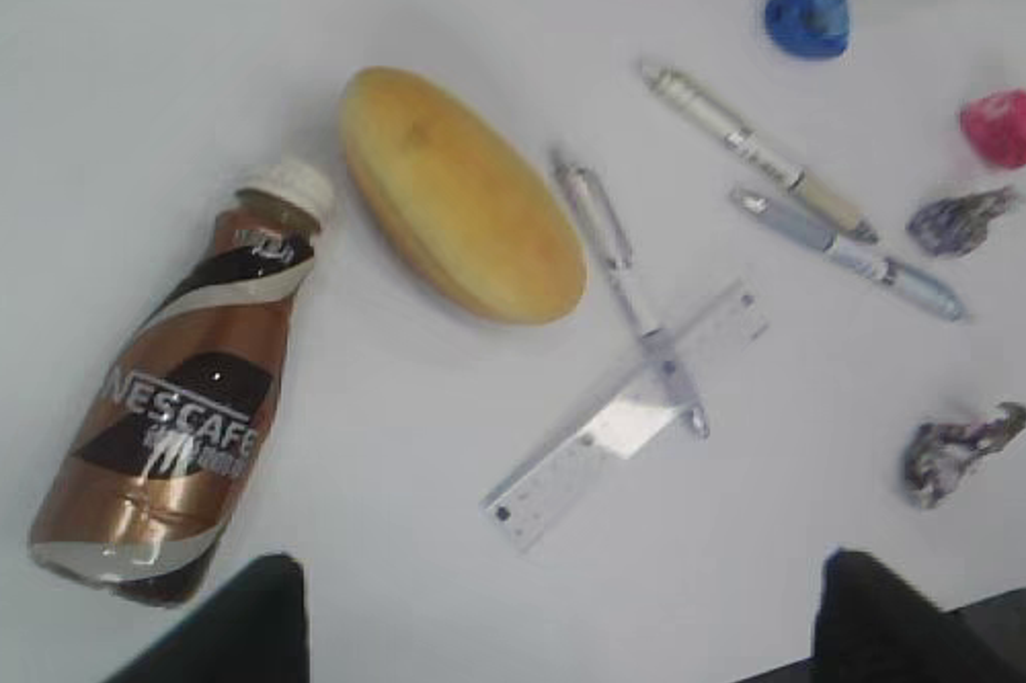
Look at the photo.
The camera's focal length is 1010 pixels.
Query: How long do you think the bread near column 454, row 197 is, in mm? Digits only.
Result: 115
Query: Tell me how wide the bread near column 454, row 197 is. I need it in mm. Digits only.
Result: 57
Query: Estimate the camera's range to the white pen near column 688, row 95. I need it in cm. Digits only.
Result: 46.6
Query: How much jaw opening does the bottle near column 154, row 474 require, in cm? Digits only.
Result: 5.3
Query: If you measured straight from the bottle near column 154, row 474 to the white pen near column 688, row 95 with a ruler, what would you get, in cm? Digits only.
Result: 28.6
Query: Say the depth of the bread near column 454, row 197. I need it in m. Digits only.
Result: 0.366
